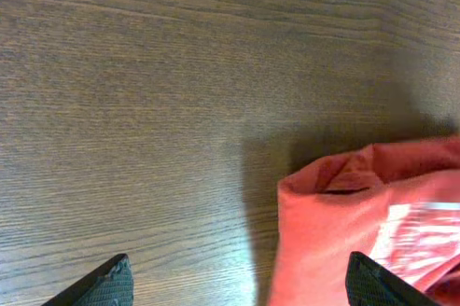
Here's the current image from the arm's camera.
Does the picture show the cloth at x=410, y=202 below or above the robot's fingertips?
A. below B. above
B. above
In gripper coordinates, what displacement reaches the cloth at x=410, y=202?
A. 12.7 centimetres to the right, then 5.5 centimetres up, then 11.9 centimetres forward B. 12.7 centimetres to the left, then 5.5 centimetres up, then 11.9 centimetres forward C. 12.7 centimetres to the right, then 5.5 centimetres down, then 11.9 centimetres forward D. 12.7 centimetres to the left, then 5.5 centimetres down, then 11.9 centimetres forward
C. 12.7 centimetres to the right, then 5.5 centimetres down, then 11.9 centimetres forward
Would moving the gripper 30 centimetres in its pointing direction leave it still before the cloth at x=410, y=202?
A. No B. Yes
A. No
